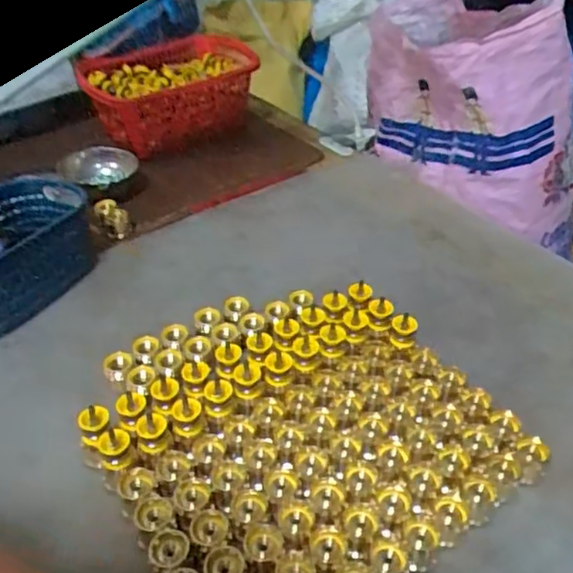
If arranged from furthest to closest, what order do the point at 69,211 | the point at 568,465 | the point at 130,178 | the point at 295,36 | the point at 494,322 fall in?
1. the point at 295,36
2. the point at 130,178
3. the point at 69,211
4. the point at 494,322
5. the point at 568,465

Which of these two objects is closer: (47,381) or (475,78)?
(47,381)

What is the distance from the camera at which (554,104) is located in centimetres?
79.5

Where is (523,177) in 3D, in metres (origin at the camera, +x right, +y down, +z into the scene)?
(0.327, -0.151, 0.809)

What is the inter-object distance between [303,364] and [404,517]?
168 mm

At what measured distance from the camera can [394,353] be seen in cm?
57.7

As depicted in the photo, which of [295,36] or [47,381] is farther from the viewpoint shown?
[295,36]

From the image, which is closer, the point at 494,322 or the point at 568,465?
the point at 568,465

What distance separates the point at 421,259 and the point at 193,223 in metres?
0.309

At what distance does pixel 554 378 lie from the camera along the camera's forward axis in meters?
0.617

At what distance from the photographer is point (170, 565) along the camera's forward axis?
42.0cm

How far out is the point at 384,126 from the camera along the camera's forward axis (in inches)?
37.13

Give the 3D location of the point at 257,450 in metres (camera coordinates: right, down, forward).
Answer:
(-0.025, 0.139, 0.498)

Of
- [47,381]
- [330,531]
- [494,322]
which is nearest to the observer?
[330,531]

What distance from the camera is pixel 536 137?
31.43 inches

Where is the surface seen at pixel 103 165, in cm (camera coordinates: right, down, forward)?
(-26.7, -17.7, 85.9)

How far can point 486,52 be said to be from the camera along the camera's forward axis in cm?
73.2

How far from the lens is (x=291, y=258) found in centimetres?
75.2

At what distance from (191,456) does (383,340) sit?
222 mm

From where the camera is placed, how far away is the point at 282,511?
45.4 centimetres

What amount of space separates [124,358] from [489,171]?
0.550 m

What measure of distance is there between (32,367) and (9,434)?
0.075 m

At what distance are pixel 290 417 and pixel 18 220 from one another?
42.8cm
